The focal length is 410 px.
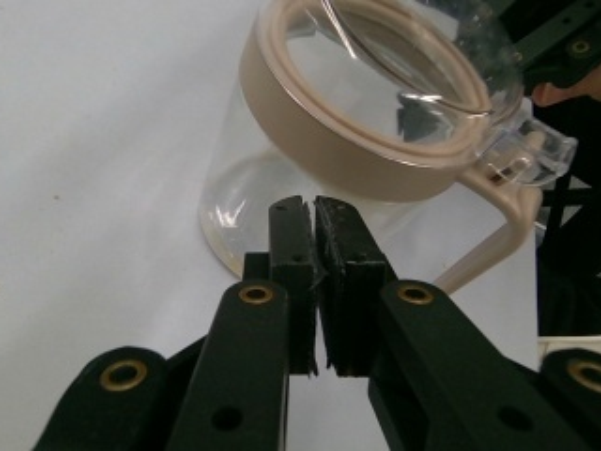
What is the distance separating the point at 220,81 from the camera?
0.23 meters

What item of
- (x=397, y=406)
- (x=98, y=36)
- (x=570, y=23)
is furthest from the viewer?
(x=98, y=36)

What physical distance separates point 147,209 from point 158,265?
28 millimetres

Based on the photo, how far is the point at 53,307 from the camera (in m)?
0.14

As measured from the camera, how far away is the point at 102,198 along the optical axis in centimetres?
16.9

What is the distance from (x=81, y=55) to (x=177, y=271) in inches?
5.21

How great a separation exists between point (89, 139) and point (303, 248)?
14.4 cm

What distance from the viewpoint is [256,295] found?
75mm

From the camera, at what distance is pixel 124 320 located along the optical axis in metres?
0.15

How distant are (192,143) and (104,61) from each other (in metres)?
0.07

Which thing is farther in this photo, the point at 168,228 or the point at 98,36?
the point at 98,36

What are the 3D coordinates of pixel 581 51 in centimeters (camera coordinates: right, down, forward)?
(11.3, -7.1, 17.4)

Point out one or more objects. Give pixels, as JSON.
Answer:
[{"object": "jug", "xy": [359, 123]}]

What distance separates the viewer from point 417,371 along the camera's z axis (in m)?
0.06

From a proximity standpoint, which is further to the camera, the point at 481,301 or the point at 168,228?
the point at 481,301

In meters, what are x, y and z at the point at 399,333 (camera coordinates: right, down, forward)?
(0.016, 0.017, 0.067)

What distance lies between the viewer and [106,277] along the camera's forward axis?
153mm

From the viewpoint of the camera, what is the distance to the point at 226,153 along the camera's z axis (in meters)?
0.21
